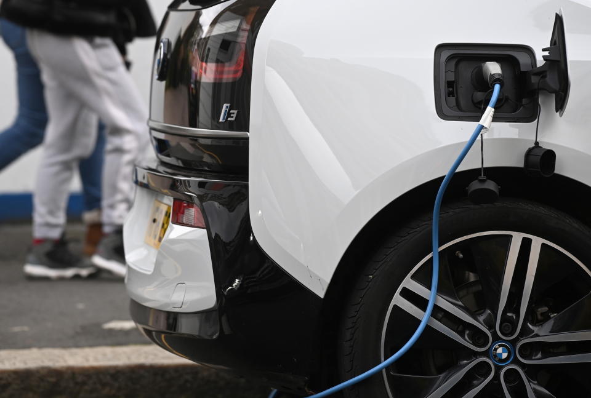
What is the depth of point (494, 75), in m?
4.79
